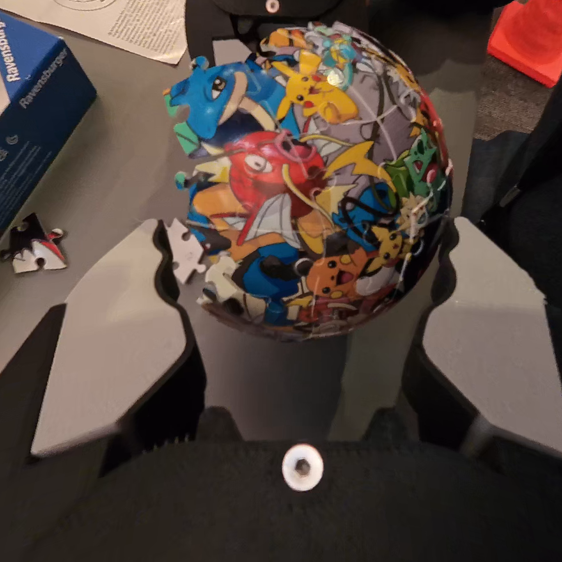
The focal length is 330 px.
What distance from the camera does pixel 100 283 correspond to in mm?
93

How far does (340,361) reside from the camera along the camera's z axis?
21.0 centimetres

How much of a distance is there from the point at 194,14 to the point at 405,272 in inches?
6.24

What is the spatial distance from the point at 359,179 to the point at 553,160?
0.16 meters

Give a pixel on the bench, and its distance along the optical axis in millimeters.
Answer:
[115, 108], 226 millimeters

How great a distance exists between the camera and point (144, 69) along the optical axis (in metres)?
0.23

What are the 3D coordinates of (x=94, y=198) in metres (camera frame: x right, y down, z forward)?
(-0.118, -0.054, 0.216)

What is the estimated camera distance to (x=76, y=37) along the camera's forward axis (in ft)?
0.76

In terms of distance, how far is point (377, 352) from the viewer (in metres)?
0.21

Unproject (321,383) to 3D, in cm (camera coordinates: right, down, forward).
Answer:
(2.6, 6.0, 20.7)

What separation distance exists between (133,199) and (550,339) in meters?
0.22

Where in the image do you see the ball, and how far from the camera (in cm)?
(316, 181), 8.6 cm

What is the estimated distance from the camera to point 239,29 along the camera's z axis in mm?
150

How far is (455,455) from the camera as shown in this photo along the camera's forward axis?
0.05 meters

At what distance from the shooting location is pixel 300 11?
0.456 feet

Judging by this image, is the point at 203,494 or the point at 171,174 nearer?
the point at 203,494

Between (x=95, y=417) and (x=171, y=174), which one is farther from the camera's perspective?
(x=171, y=174)

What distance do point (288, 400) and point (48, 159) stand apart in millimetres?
211
